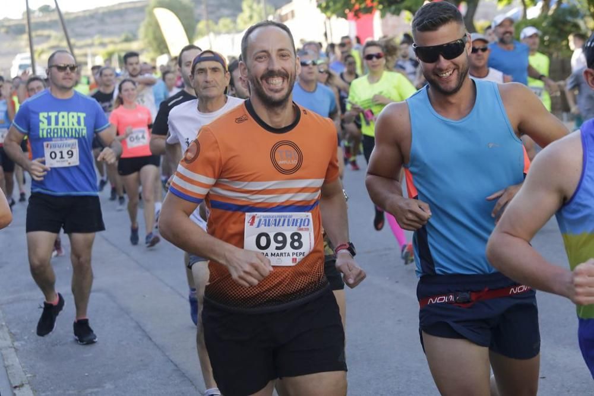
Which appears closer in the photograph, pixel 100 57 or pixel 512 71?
pixel 512 71

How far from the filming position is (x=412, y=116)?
385 cm

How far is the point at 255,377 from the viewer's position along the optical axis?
3678mm

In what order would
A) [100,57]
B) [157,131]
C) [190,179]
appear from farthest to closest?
[100,57] > [157,131] > [190,179]

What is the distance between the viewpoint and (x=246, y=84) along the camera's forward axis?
4.15m

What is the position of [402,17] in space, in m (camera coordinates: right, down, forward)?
(7.10, -12.16, 61.88)

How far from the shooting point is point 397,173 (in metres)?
4.12

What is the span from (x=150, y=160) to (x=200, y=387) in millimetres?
6274

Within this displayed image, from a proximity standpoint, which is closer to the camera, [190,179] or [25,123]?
[190,179]

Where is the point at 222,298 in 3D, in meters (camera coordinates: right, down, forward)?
(-0.31, 0.41, 3.79)

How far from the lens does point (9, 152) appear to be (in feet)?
24.2

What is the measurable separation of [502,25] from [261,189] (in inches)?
321

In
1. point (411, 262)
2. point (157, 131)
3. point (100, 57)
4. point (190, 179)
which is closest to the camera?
point (190, 179)

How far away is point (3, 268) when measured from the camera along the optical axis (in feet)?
34.2

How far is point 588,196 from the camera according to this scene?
105 inches

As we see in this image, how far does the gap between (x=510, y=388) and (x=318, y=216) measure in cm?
106

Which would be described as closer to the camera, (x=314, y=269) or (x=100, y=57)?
(x=314, y=269)

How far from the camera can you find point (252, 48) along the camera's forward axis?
149 inches

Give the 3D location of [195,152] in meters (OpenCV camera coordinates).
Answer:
(-0.40, -0.18, 3.66)

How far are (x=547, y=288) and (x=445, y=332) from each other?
3.58 feet

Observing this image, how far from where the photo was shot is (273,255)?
12.2ft

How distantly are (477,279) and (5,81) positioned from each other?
1502 cm

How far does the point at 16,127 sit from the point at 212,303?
413 cm
